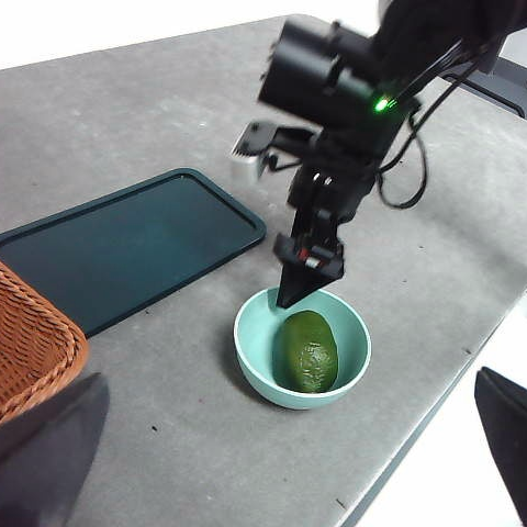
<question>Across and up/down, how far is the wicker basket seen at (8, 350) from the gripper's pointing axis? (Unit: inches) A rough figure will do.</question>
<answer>10 left, then 6 down</answer>
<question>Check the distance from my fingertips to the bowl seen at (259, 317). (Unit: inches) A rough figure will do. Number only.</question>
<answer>14</answer>
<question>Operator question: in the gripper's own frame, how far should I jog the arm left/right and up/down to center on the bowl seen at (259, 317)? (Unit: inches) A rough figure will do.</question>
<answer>1 left, then 6 down</answer>
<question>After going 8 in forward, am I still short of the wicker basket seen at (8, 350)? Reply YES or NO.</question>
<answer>YES</answer>
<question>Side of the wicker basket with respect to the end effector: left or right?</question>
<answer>left</answer>
